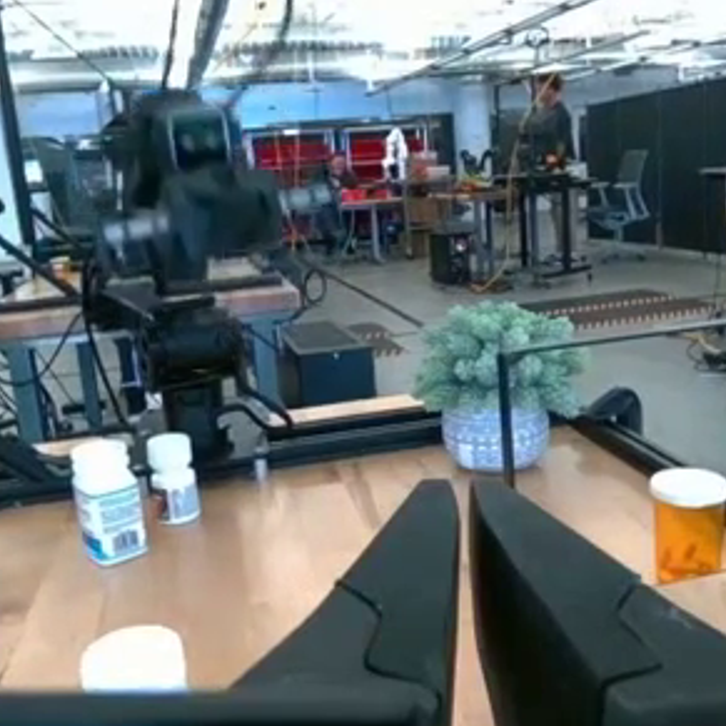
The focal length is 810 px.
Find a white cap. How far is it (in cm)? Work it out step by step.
Pixel: (133, 662)
Opposite edges: (81, 659), (183, 659)
Apparent size = 183 − 81 = 102 px
Real size ≈ 4.0 cm
Depth = focal length × real size ÷ apparent size = 810 × 4.0 ÷ 102 = 31.8 cm
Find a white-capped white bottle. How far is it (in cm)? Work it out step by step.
Pixel: (106, 480)
Opposite edges: (99, 439), (118, 562)
Apparent size = √((118 − 99)² + (562 − 439)²) = 124 px
Real size ≈ 9.2 cm
Depth = focal length × real size ÷ apparent size = 810 × 9.2 ÷ 124 = 60.1 cm
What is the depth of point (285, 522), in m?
0.643
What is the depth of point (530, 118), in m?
5.202
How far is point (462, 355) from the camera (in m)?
0.671
